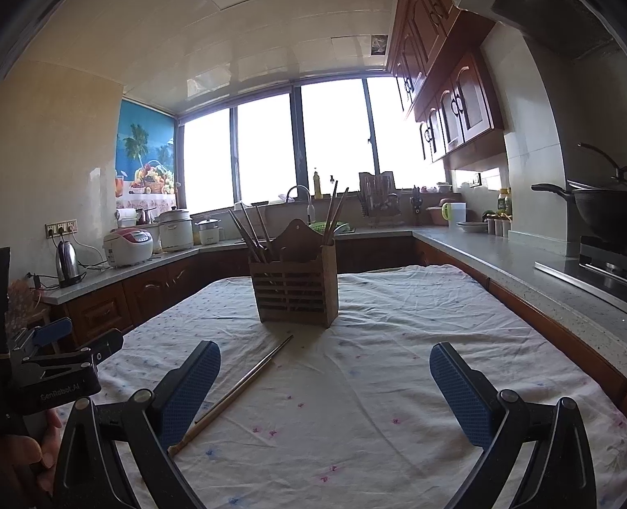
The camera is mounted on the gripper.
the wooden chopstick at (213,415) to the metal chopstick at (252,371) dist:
9.0 cm
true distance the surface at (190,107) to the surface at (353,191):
200.1 cm
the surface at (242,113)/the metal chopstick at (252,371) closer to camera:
The metal chopstick at (252,371)
